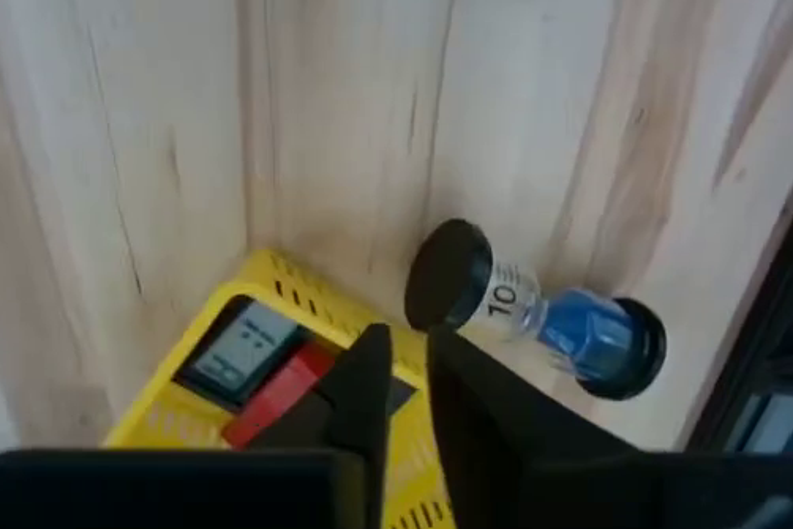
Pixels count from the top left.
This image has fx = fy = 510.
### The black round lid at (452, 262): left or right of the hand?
Right.

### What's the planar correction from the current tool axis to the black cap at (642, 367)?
Right 106 millimetres / down 60 millimetres.

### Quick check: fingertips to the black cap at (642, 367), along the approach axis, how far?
Around 87 millimetres.

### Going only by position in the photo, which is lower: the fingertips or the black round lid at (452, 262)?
The fingertips.

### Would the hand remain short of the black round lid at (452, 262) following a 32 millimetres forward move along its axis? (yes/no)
Yes.

